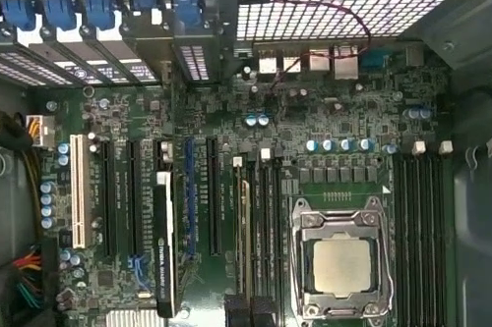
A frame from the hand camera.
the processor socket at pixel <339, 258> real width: 74 millimeters
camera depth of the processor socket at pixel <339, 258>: 295 millimeters
